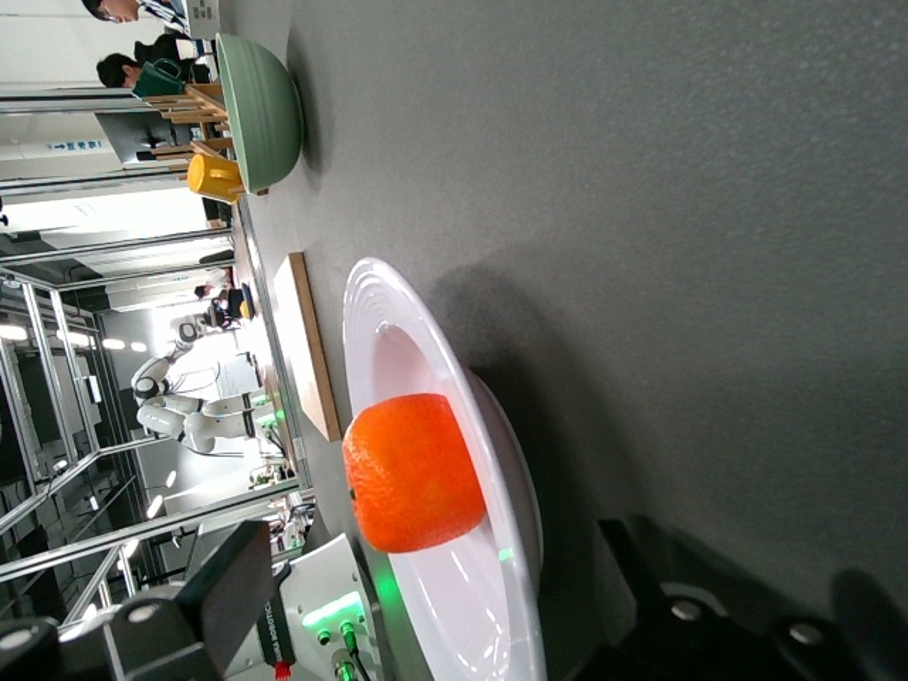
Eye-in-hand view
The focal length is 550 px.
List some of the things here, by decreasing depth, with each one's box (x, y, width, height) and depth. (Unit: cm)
- dark green mug: [132, 58, 54, 40]; 102.2 cm
- yellow mug: [187, 155, 57, 48]; 90.8 cm
- wooden board: [274, 253, 68, 188]; 75.4 cm
- green bowl: [217, 33, 87, 160]; 44.7 cm
- white plate: [343, 258, 202, 423]; 26.8 cm
- orange fruit: [342, 393, 143, 160]; 22.2 cm

